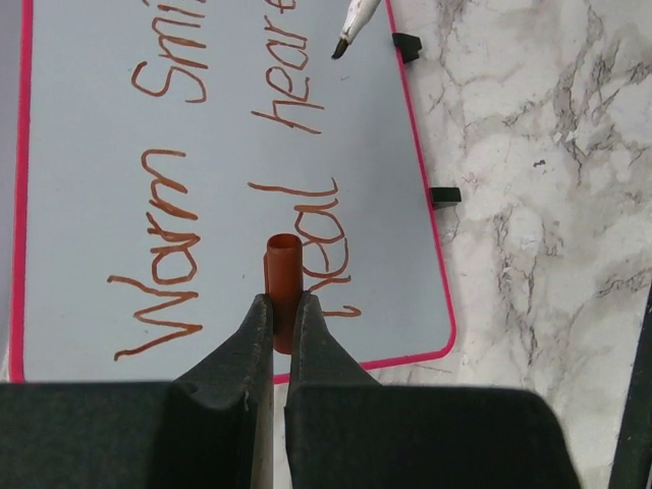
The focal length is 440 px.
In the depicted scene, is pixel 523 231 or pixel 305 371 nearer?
pixel 305 371

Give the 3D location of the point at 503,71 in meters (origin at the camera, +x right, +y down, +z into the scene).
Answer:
(0.161, -0.156, 0.404)

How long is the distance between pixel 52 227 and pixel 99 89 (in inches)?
3.64

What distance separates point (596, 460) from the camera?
1.069 feet

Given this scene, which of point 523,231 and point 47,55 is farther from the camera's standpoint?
point 523,231

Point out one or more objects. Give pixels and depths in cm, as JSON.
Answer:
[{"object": "red-brown marker cap", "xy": [283, 270], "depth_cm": 13.2}, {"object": "board", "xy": [78, 153], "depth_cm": 24.7}]

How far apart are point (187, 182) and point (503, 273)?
0.863 ft

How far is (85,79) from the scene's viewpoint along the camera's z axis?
0.26m

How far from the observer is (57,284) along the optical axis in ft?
0.73

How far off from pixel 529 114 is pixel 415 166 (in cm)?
11.0

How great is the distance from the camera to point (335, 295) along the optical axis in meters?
0.31

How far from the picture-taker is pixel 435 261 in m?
0.37

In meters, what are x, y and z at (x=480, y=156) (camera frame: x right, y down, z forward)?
(0.138, -0.079, 0.399)

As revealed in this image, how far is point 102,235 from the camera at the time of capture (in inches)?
9.50

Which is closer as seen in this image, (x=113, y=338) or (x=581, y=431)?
(x=113, y=338)

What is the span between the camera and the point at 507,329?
365 mm

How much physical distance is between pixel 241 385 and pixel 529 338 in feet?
1.11

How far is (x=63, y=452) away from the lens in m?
0.03
